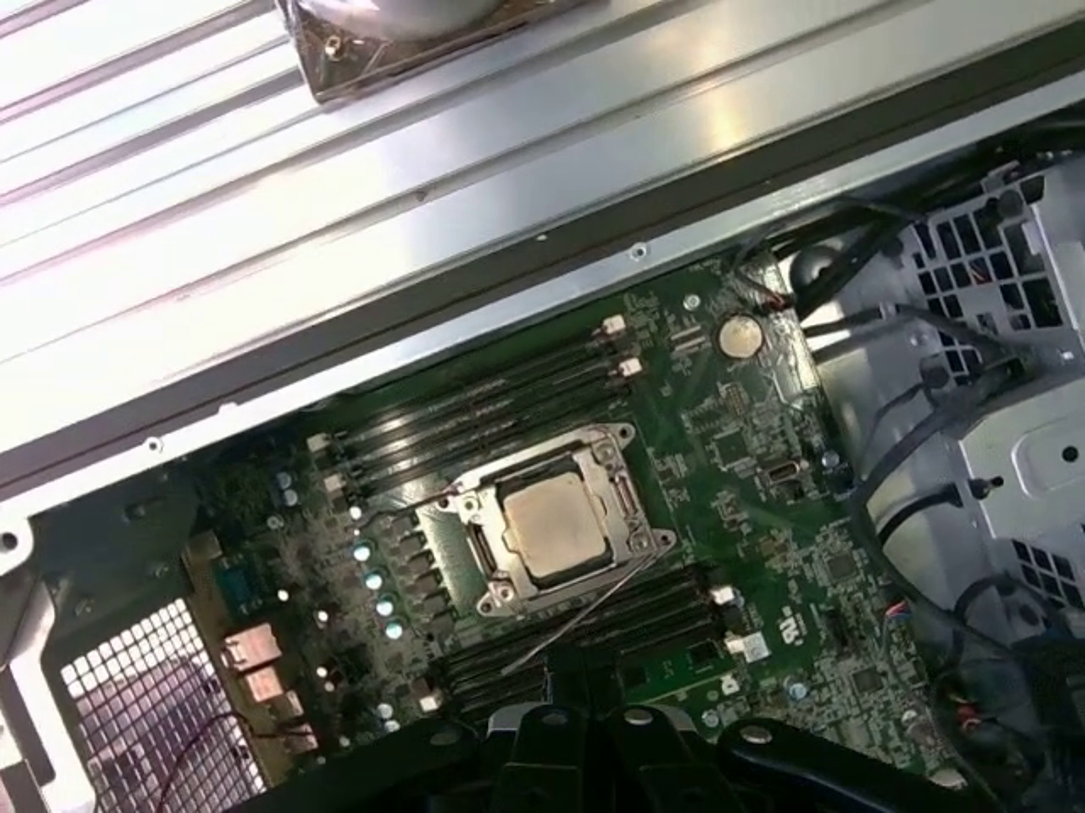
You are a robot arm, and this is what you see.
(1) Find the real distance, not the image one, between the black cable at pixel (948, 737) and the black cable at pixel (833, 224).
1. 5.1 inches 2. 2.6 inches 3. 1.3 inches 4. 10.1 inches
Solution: 4
